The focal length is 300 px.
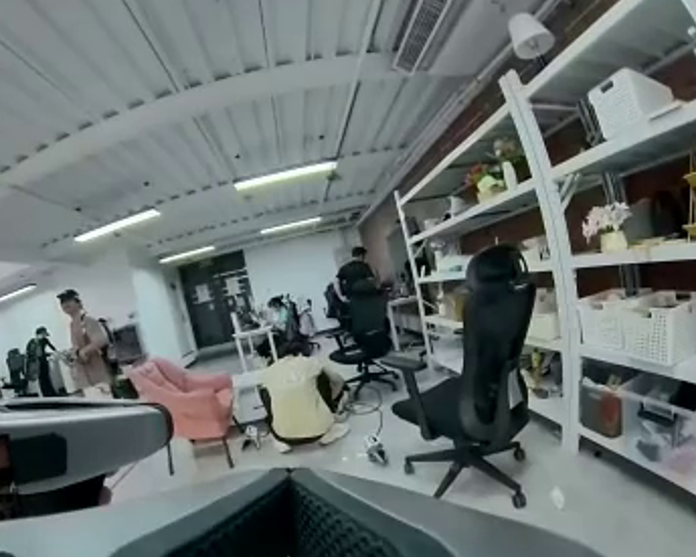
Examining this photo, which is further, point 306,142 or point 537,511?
point 306,142

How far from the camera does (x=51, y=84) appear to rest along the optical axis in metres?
1.33

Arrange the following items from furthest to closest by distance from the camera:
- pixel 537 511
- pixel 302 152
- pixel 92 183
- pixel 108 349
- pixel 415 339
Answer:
1. pixel 415 339
2. pixel 302 152
3. pixel 92 183
4. pixel 108 349
5. pixel 537 511

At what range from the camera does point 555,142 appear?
1.93 meters

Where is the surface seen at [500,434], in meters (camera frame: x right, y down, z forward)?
(0.655, 0.621, 1.132)

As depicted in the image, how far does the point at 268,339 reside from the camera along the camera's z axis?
4.81 metres

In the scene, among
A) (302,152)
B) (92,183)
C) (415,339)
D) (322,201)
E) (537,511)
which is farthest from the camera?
(322,201)

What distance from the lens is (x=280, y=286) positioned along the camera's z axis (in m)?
5.80

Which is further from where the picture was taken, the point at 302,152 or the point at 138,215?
the point at 302,152

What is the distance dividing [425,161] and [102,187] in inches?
158.05

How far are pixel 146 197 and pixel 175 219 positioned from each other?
119.5 cm

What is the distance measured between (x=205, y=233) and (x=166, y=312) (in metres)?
1.74

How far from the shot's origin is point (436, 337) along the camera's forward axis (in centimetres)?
305.8

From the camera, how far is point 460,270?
8.201ft

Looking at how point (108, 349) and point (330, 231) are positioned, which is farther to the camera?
point (330, 231)

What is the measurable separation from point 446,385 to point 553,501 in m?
0.79

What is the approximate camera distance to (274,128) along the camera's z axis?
3.13 meters

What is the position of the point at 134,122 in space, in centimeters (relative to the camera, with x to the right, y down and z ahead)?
(-164.0, -131.4, 198.4)

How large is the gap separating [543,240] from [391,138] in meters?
2.96

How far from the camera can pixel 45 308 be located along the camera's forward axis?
409.2 cm

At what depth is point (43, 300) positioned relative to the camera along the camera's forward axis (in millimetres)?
4101

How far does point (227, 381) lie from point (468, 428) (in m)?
1.99

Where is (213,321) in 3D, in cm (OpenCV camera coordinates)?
(-258.8, 79.1, 547.1)
